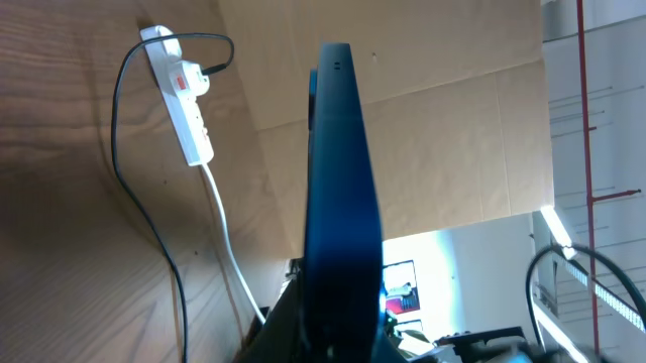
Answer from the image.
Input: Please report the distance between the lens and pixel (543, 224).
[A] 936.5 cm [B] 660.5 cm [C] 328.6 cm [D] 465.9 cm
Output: C
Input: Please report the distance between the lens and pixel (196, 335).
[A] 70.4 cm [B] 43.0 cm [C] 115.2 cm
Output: B
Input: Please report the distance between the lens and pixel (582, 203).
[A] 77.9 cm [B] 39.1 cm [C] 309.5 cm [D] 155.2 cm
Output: C
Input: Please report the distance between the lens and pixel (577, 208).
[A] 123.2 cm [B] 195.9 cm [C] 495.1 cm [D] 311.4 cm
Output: D
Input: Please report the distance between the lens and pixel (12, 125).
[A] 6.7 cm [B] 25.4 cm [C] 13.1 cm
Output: B
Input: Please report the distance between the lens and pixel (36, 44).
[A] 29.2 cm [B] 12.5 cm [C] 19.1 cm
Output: A
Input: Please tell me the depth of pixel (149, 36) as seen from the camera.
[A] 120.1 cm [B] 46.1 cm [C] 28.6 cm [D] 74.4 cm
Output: B
